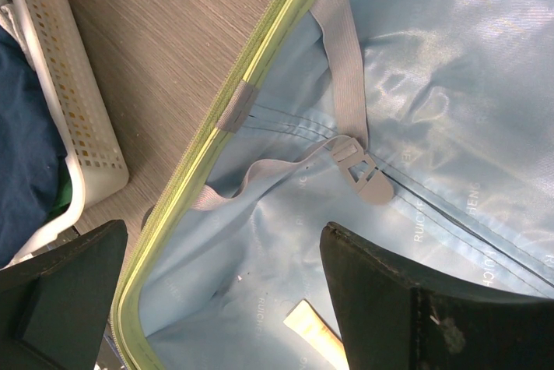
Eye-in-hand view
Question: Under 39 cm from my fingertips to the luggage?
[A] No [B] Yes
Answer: B

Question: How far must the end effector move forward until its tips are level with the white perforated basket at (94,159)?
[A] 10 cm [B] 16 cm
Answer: B

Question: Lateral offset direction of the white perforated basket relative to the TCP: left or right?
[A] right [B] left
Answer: B

